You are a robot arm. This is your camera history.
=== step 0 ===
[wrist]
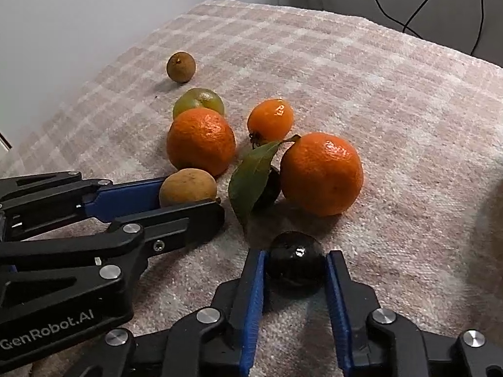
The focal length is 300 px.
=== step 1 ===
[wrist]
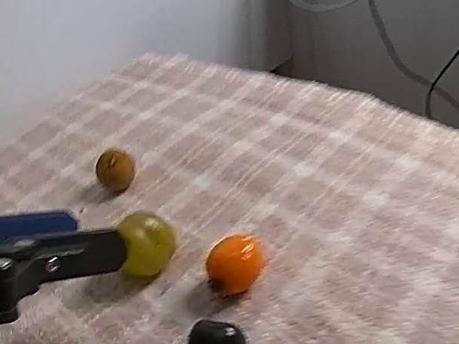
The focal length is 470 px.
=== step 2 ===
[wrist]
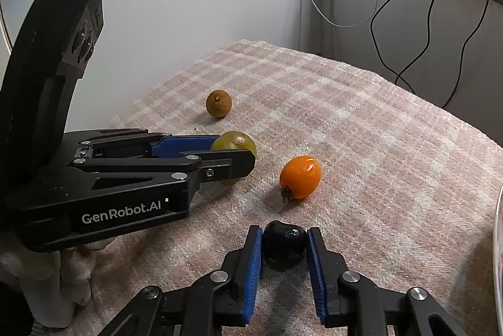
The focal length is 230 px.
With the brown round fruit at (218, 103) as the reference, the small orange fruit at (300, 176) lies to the right in the picture.
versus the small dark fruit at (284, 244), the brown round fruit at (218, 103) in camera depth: farther
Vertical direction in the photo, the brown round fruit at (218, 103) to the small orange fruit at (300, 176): down.
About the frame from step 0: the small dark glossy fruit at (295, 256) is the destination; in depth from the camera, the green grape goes closer
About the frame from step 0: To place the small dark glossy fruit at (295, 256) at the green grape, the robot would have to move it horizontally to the left in the image.
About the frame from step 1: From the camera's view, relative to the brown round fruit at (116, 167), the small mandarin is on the right.
